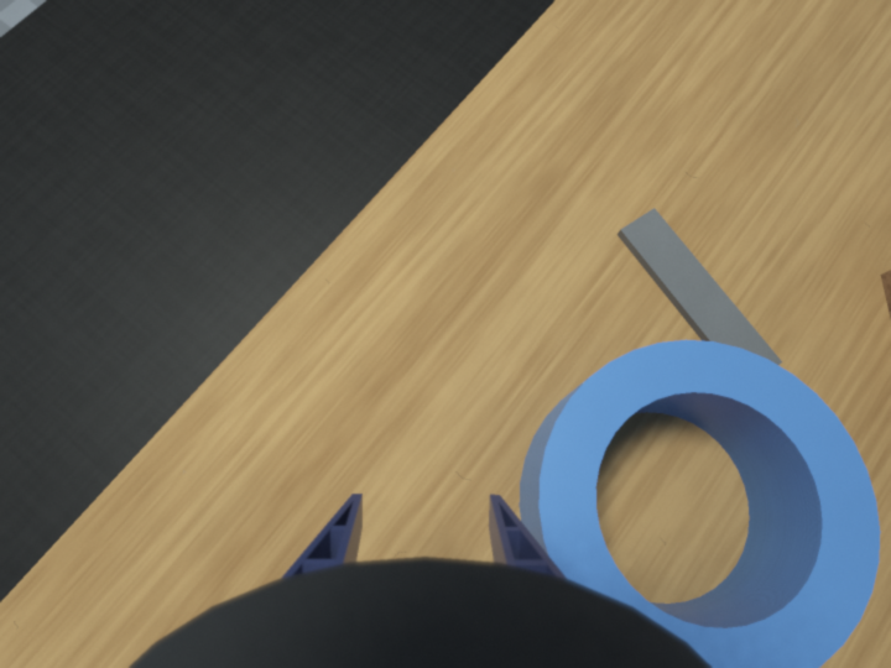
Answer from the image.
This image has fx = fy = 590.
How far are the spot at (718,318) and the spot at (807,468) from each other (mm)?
~79 mm
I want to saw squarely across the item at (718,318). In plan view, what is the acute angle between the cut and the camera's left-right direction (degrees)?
~37°
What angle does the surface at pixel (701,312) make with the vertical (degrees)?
~90°
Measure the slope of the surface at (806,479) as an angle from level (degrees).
~89°
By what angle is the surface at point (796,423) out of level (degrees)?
~0°
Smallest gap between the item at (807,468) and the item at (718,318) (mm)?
~6 mm
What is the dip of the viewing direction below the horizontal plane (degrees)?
~74°
